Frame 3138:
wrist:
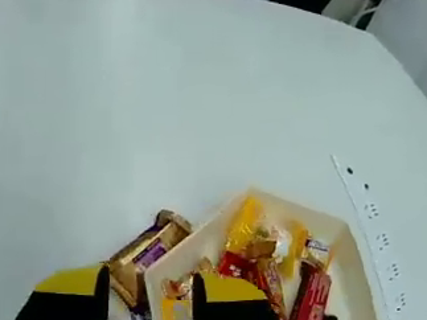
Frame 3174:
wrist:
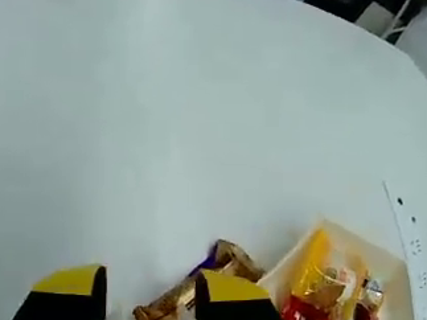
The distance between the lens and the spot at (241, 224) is 8 in.
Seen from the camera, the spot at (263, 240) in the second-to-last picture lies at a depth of 9 in.
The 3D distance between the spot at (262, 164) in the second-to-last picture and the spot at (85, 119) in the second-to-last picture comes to 8 in.
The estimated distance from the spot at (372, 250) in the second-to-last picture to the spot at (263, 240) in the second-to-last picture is 7 in.
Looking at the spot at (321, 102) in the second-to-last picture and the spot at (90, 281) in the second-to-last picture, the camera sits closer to the spot at (90, 281) in the second-to-last picture.
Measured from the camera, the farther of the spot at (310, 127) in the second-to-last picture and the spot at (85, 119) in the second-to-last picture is the spot at (310, 127) in the second-to-last picture.
